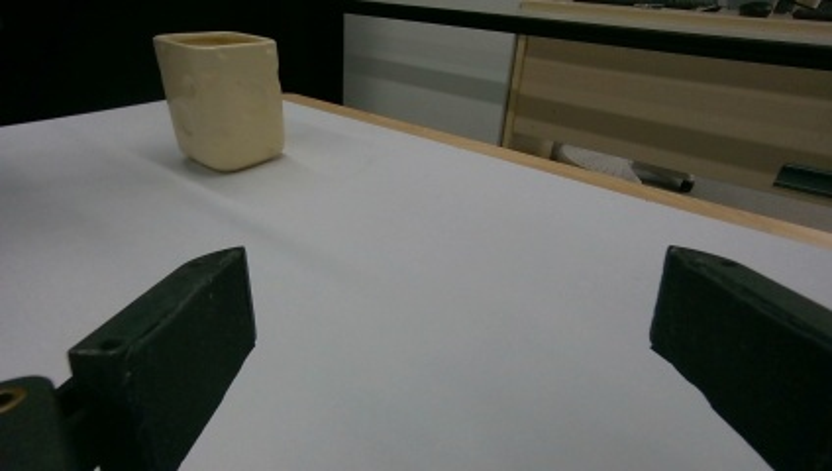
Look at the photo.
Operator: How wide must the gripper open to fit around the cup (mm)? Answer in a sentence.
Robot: The cup has a width of 96 mm.
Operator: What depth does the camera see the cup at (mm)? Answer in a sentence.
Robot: In camera coordinates, the cup has a depth of 358 mm.
